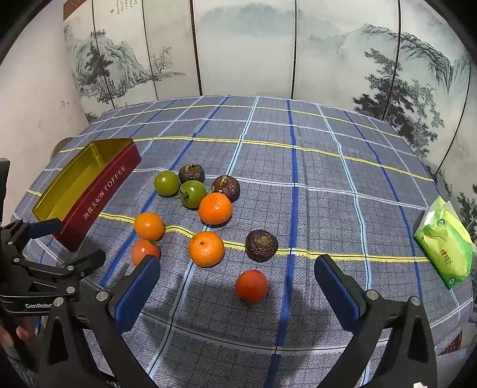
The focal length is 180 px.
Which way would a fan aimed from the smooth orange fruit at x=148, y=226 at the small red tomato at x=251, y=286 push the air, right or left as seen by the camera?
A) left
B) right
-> B
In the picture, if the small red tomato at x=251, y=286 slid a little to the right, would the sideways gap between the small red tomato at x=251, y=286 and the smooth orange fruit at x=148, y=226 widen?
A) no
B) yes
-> B
